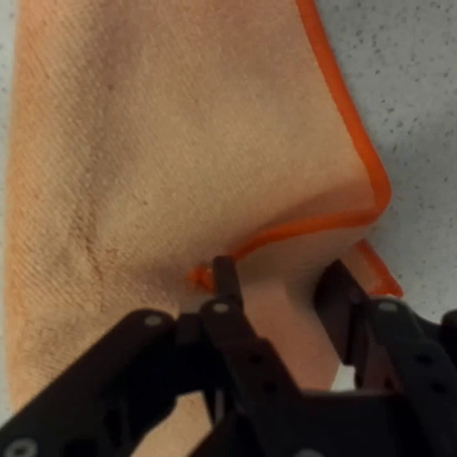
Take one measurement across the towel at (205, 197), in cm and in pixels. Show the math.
Real size ≈ 15.3 cm
Edge pixels: (6, 204), (390, 192)
Apparent size = √((390 − 6)² + (204 − 192)²) = 384 px
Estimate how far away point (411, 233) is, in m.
0.218
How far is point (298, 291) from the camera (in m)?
0.201
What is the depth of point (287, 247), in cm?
19.4
